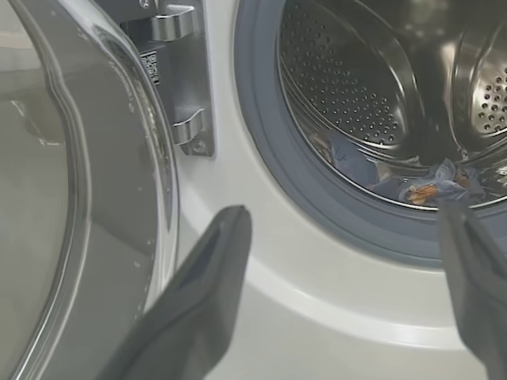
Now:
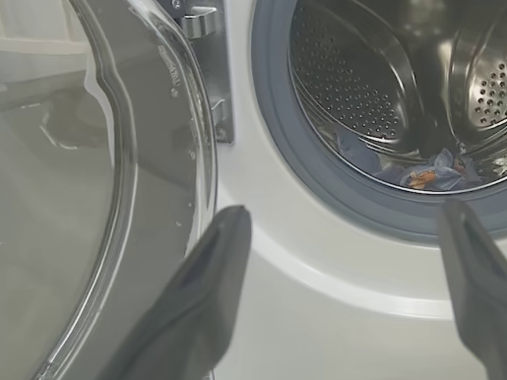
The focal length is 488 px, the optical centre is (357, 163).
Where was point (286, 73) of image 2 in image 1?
[274, 81]
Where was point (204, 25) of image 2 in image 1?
[179, 25]
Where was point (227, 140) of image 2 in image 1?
[208, 153]
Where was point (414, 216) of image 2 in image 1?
[415, 237]
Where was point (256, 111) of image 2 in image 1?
[239, 120]
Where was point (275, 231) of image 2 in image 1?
[261, 253]
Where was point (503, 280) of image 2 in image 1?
on the gripper
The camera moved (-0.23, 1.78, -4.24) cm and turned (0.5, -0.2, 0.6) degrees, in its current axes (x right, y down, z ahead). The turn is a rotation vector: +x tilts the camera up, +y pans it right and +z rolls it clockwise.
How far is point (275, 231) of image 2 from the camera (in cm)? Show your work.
Same point in image 1: (261, 253)
Lens distortion: small
With the camera's turn undone = (261, 253) rotated by (-0.5, 0.2, -0.6) degrees = (264, 258)
Parallax in y = 258 - 231 = 27 px
Pixels from centre = 258 - 163 = 95 px
Depth = (focal length × move down - pixels from centre × move ahead) / parallax = (488 × 1.78 - 95 × (-4.24)) / 27 = (868.64 - (-402.8)) / 27 = 1271.44 / 27 = 47.1 cm
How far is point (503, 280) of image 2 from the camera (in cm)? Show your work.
Same point in image 1: it moves with the camera, so can't triangulate
Depth by eye ≈ 8.1 cm
